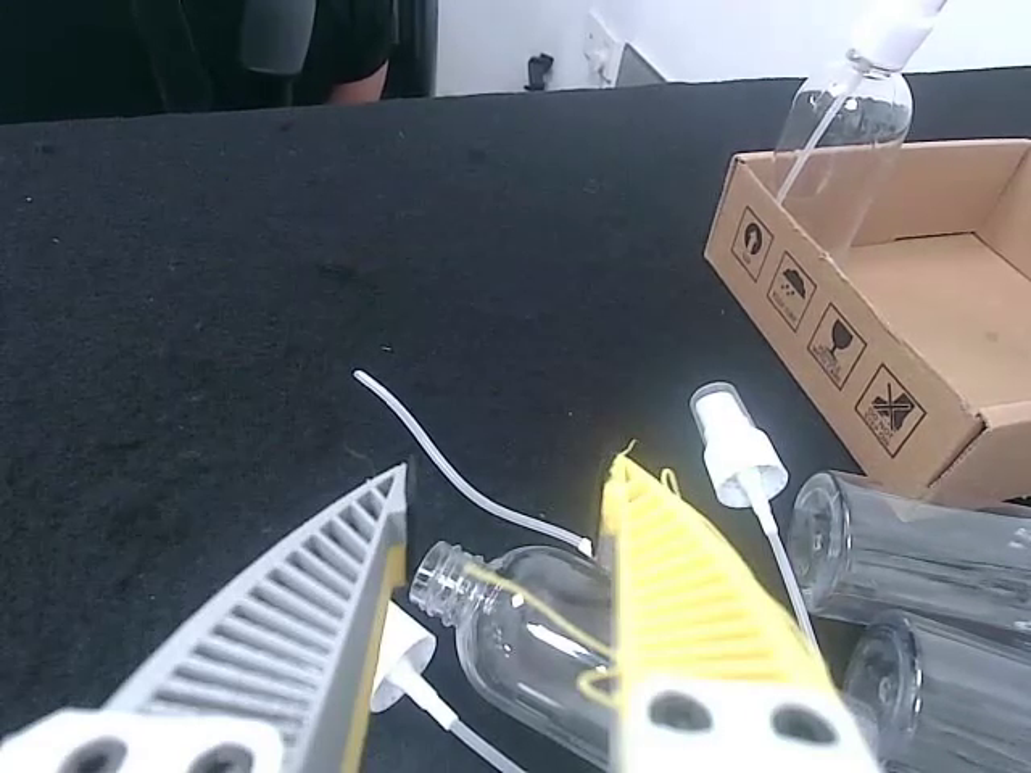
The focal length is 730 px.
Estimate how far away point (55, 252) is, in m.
0.327
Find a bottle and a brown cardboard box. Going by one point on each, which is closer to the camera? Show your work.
Bottle: at (849, 116), depth ≈ 28.2 cm
Brown cardboard box: at (904, 338), depth ≈ 24.5 cm
Comparison: 24.5 < 28.2
Closer: brown cardboard box
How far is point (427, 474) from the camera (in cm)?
25.6
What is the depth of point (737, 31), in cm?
115.9
